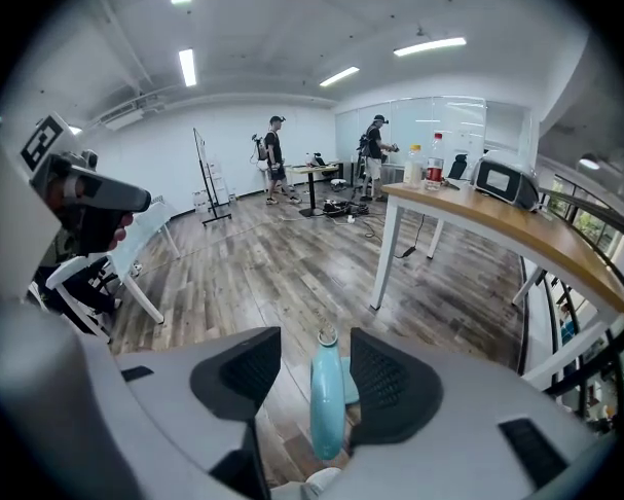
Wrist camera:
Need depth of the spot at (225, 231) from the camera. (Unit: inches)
93.2 inches
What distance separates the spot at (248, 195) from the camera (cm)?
459.5 centimeters
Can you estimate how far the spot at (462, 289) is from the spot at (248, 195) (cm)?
526.9 centimeters
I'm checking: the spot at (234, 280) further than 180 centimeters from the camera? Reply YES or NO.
NO
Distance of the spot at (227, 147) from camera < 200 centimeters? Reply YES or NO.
NO
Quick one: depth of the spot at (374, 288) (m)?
0.897 meters
